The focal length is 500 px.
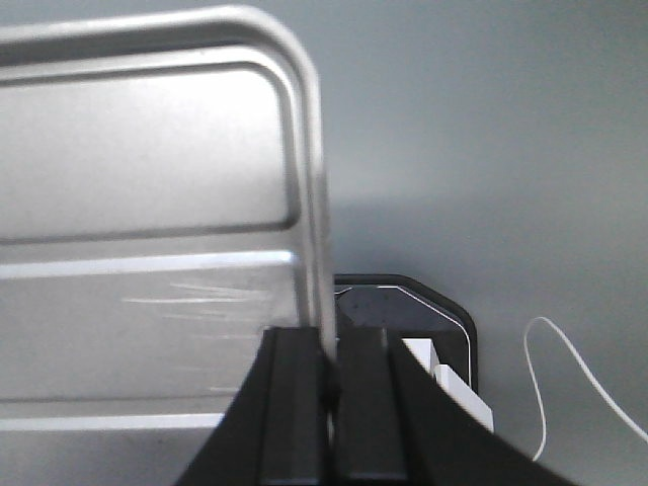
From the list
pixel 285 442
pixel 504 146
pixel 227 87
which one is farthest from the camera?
pixel 504 146

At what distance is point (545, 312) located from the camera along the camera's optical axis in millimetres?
1077

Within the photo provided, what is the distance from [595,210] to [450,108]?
1.063ft

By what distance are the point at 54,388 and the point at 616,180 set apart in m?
1.11

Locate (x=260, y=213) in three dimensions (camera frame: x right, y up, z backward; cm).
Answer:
(-1.6, 0.3, -12.6)

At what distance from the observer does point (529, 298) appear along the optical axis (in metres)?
1.07

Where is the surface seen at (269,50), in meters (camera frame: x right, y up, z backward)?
(-0.013, 0.042, -0.121)

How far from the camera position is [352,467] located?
0.262 ft

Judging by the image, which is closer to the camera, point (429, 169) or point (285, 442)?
point (285, 442)

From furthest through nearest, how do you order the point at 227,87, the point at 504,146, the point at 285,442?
the point at 504,146 → the point at 227,87 → the point at 285,442

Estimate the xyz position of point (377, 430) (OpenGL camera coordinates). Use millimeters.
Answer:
(9, -35, -85)

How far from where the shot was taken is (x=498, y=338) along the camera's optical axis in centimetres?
112.7

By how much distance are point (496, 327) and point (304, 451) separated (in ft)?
3.69

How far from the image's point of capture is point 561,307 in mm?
1070

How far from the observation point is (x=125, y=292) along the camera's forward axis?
128 mm

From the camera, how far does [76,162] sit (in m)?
0.12

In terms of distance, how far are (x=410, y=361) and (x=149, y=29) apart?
9.6 cm

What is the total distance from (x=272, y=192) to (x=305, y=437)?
0.208ft

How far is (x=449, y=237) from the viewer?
948 millimetres

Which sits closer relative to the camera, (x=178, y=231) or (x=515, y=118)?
(x=178, y=231)

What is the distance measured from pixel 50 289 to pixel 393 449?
0.10m

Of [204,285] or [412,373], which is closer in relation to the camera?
[412,373]

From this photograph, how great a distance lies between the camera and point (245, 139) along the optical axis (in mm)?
124
